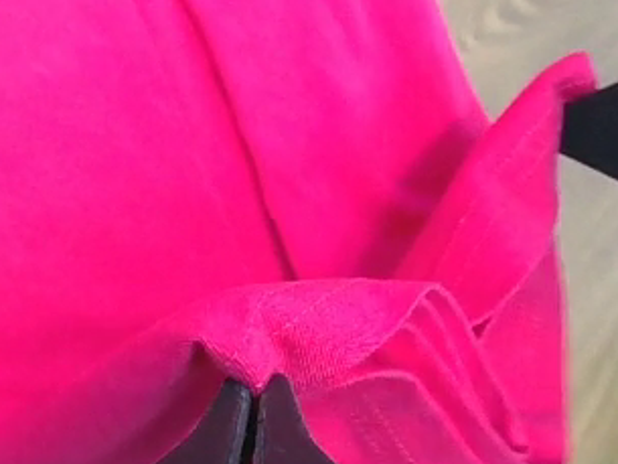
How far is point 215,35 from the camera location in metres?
0.24

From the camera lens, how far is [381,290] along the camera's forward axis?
0.541ft

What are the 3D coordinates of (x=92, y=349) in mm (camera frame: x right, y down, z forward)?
(-56, 30, 202)

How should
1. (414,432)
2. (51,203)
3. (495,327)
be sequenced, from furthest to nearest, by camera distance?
(495,327) → (51,203) → (414,432)

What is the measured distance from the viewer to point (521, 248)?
0.709ft

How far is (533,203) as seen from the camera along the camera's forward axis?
0.22 metres

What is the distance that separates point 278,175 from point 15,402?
0.10m

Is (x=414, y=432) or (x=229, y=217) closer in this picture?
(x=414, y=432)

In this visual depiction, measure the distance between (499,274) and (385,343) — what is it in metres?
0.06

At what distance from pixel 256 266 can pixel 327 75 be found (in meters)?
0.07

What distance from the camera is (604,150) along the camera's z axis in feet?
0.74

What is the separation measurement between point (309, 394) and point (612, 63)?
285mm

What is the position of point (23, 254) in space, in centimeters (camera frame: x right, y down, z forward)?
(-7.1, 0.6, 19.5)

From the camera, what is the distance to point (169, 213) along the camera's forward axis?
0.22 m

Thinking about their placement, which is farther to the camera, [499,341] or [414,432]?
[499,341]

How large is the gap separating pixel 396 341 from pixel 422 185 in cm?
11.9

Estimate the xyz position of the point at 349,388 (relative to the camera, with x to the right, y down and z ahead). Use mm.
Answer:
(8, 32, 158)

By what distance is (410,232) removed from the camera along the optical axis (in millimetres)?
266

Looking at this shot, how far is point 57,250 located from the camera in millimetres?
201

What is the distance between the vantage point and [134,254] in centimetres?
21.3

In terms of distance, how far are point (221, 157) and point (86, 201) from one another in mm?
45

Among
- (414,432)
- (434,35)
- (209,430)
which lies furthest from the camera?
(434,35)

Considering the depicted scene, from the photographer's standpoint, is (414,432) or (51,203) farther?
(51,203)
